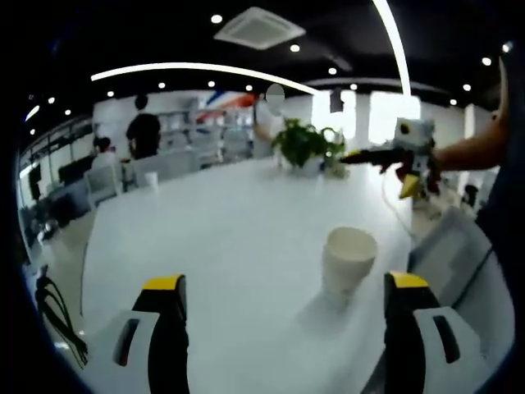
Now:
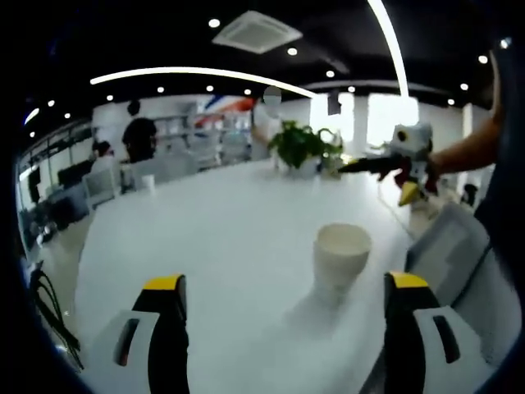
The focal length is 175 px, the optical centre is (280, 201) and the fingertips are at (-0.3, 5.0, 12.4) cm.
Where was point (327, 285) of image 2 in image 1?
[335, 289]
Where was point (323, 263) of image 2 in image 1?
[332, 268]
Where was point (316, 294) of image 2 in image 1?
[324, 297]
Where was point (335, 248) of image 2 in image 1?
[344, 254]
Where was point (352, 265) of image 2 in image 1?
[359, 270]
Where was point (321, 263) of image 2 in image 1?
[329, 267]
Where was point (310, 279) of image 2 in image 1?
[318, 281]
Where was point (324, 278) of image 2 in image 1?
[332, 282]
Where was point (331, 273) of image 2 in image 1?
[339, 278]
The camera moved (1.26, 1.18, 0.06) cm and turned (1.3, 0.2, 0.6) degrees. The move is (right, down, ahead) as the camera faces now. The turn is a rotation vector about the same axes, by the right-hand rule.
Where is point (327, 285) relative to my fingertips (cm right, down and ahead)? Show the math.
In image 1: (335, 289)
Lens distortion: too large to triangulate
Depth by eye ≈ 21.3 cm
Right of the camera ≈ 6.3 cm
Down from the camera ≈ 11.3 cm
Offset = (right, down, depth) − fingertips = (6.3, 11.3, 21.3) − (-0.3, 5.0, 12.4) = (6.6, 6.3, 8.9) cm
Between the fingers? no
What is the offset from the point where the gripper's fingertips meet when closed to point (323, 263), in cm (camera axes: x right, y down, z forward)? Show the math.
In image 1: (332, 268)
Lens distortion: too large to triangulate
Depth by eye ≈ 19.5 cm
Right of the camera ≈ 5.1 cm
Down from the camera ≈ 7.4 cm
Offset = (right, down, depth) − fingertips = (5.1, 7.4, 19.5) − (-0.3, 5.0, 12.4) = (5.4, 2.4, 7.1) cm
Between the fingers? no
